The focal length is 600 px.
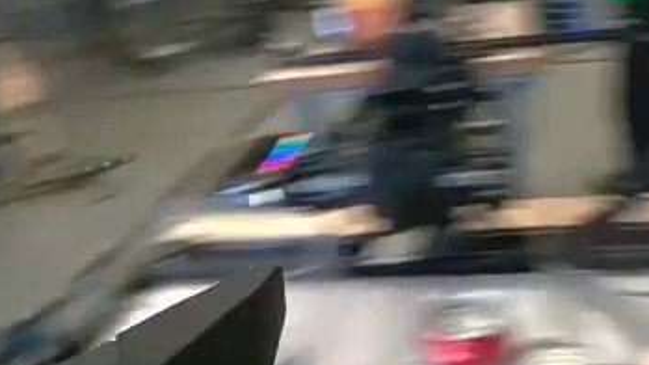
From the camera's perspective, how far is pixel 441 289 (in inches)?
25.80

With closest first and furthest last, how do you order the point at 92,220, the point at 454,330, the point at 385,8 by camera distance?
the point at 454,330 < the point at 385,8 < the point at 92,220

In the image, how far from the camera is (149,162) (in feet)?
13.14

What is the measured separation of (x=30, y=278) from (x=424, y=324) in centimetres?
271.8

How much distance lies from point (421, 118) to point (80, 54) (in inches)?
196.90

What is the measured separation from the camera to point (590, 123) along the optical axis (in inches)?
93.30

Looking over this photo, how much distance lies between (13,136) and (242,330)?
4.99m

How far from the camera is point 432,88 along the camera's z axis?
19.62 inches

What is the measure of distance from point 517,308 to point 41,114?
16.022 ft

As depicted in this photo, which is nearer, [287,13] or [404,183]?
[404,183]

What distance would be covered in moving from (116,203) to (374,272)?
306.2 cm

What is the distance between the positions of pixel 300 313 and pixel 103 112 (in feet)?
15.40

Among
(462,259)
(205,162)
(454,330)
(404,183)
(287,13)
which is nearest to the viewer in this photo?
(454,330)

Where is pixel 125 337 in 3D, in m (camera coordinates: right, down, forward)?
(-0.024, 0.019, 0.080)

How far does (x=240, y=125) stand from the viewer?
14.046 ft

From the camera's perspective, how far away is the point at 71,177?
4029 millimetres

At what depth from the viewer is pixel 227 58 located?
5.10 m

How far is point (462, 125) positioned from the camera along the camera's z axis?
494mm

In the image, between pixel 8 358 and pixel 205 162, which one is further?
pixel 205 162

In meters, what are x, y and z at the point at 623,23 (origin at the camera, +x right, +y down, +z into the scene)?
(1.118, -0.600, 2.102)

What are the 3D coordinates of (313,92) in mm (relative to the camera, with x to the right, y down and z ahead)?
(-26, -284, 1938)

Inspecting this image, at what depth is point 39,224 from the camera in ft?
11.36

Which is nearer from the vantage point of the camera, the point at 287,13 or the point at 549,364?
the point at 549,364
